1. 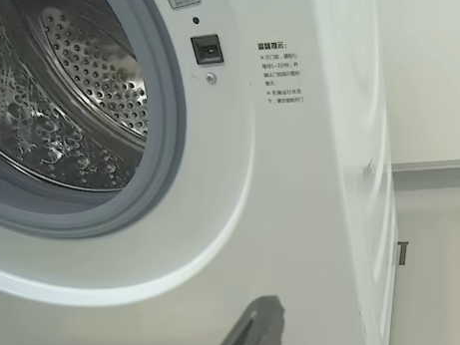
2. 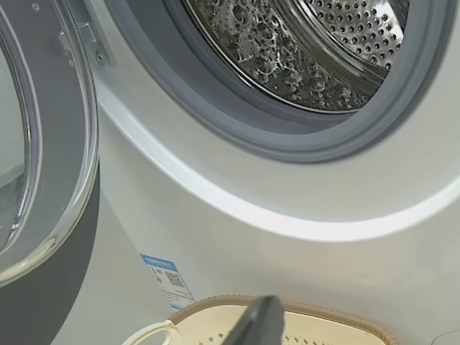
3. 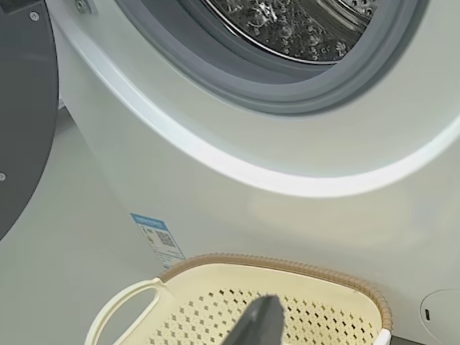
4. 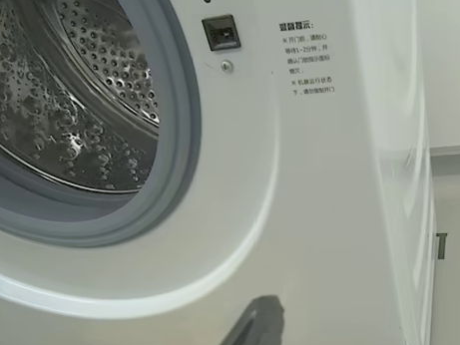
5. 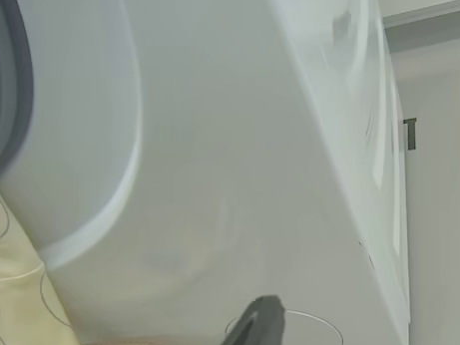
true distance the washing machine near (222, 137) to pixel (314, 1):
10 centimetres.
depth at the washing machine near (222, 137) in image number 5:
30 centimetres.
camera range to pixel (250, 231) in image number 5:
35 centimetres.
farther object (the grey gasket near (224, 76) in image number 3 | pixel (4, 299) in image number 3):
Pixel (4, 299) in image number 3.
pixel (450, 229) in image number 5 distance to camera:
55 centimetres.
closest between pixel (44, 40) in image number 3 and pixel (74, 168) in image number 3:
Pixel (44, 40) in image number 3.
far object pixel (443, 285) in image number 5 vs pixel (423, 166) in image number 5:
Pixel (423, 166) in image number 5.
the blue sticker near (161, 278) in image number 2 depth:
72 centimetres.
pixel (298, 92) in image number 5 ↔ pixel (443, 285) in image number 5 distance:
34 centimetres.
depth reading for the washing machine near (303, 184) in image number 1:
43 centimetres.
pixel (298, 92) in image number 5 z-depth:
27 centimetres.
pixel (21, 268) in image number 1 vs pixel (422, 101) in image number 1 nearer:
Pixel (21, 268) in image number 1.
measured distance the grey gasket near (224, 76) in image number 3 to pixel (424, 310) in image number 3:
29 centimetres.
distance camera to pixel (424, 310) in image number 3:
46 centimetres.
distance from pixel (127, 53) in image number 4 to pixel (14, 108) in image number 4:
16 centimetres.
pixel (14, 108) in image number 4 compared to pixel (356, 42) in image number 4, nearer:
Pixel (356, 42) in image number 4.
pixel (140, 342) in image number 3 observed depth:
55 centimetres.
